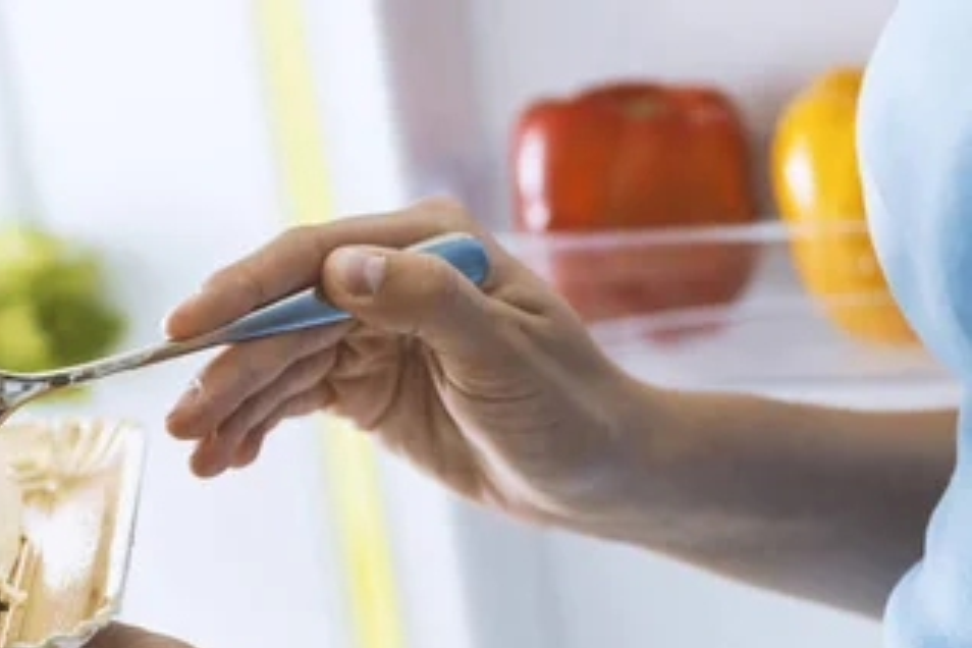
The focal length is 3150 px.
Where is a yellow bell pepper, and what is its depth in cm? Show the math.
Position in the image: (832, 209)
Opposite edges: (808, 87), (863, 340)
Apparent size = √((863 - 808)² + (340 - 87)²) = 259 px
Actual size ≈ 8.5 cm
Distance from the camera = focal length · actual size / apparent size = 3150 · 8.5 / 259 = 103.4 cm
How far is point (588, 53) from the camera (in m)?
1.125
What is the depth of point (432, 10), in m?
1.107
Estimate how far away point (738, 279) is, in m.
1.064
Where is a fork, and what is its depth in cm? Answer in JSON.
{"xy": [1, 392], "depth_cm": 76.2}
